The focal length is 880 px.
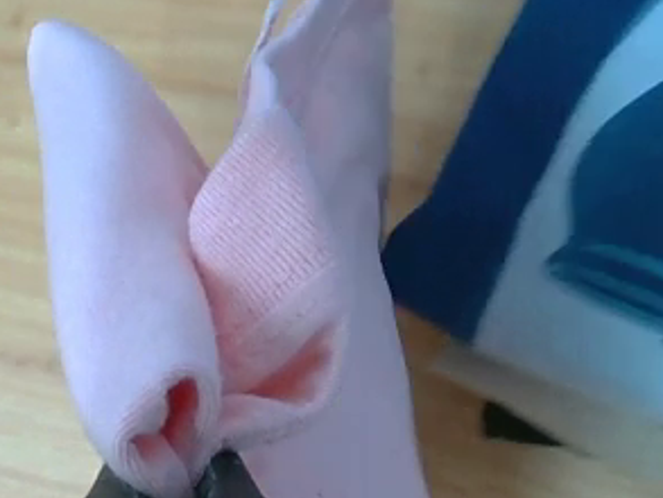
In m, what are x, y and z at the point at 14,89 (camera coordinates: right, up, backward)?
(-0.158, 0.081, -0.429)

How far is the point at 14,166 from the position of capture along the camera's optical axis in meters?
0.421

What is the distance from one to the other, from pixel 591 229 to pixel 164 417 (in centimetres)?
17.9

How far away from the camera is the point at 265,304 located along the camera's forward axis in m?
0.132

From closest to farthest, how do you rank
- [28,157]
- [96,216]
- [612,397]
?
1. [96,216]
2. [612,397]
3. [28,157]

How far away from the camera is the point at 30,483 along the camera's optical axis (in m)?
0.391

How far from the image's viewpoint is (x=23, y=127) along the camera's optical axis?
0.424 m

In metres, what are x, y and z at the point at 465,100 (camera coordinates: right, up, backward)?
(0.055, 0.062, -0.390)

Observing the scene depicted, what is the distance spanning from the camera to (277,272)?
13.3 centimetres

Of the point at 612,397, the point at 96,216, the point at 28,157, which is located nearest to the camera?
the point at 96,216

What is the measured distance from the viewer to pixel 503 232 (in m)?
0.276

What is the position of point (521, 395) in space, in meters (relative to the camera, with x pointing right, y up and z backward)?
(0.064, -0.050, -0.308)

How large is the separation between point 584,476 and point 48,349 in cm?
24.0

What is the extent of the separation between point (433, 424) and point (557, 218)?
127 millimetres

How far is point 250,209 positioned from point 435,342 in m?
0.246

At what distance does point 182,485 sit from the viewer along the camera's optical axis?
116 millimetres

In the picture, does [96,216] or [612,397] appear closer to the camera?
[96,216]

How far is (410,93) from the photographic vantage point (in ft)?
1.294

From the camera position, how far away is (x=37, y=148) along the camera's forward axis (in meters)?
0.421

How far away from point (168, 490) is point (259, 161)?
0.176ft
